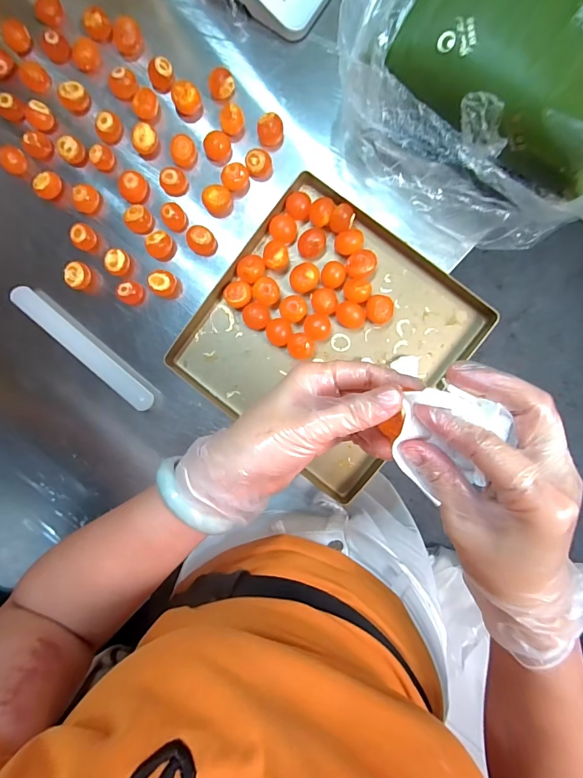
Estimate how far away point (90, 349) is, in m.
0.47
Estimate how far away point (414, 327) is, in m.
0.44
